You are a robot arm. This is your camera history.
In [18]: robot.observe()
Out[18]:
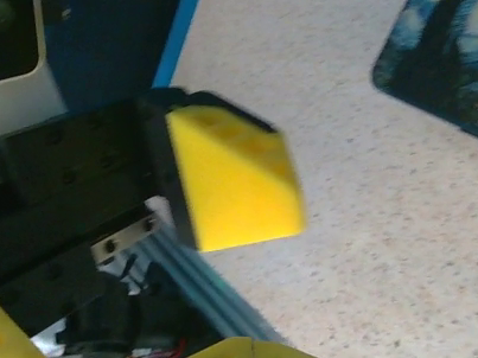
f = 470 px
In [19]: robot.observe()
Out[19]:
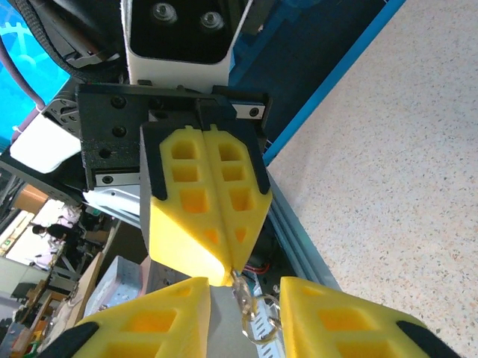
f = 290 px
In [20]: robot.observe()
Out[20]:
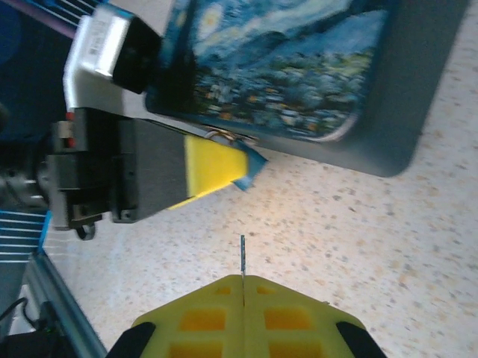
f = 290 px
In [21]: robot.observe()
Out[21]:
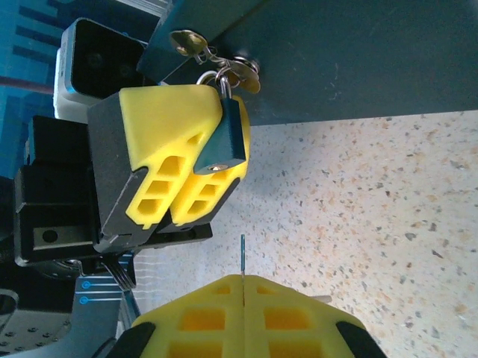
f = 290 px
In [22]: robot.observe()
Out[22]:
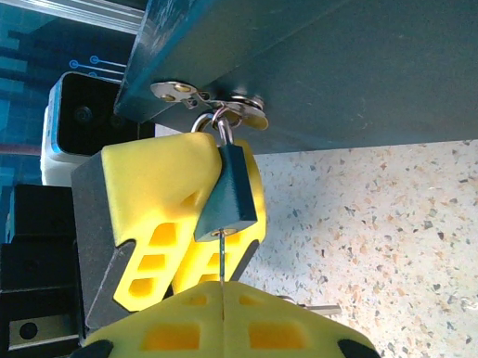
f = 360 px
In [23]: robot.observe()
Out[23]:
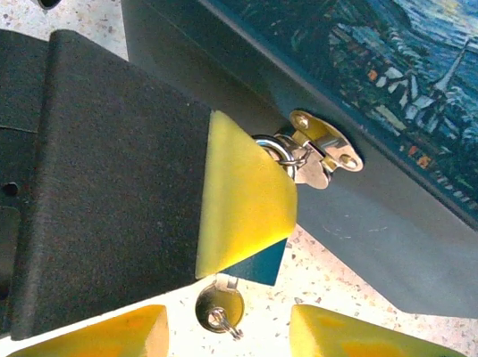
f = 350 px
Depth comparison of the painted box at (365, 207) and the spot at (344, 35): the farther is the painted box at (365, 207).
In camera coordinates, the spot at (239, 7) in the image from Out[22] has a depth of 6.0 centimeters.
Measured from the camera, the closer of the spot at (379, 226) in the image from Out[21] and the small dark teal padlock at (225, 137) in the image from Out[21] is the small dark teal padlock at (225, 137) in the image from Out[21].
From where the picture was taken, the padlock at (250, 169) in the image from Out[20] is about 17.9 centimeters away.
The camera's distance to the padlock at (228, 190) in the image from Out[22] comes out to 10.4 centimeters.
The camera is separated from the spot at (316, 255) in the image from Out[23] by 17.2 centimeters.
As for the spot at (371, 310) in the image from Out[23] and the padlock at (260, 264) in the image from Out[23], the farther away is the spot at (371, 310) in the image from Out[23].
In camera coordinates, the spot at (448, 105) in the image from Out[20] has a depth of 14.5 centimeters.
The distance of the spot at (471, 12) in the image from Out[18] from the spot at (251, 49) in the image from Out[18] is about 32.8 centimeters.
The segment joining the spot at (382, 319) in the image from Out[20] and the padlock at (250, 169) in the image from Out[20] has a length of 10.7 centimeters.
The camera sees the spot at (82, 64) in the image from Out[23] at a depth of 6.5 centimeters.
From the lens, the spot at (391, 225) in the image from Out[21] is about 12.8 centimeters away.
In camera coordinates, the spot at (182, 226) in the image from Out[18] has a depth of 18.8 centimeters.
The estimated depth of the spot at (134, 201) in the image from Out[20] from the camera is 17.4 centimeters.
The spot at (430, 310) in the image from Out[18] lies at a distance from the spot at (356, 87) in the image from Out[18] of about 20.5 centimeters.
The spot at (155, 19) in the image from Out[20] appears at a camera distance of 42.9 centimeters.
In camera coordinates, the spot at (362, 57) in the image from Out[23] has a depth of 9.1 centimeters.
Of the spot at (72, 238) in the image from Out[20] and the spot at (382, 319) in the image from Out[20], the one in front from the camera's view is the spot at (382, 319) in the image from Out[20].
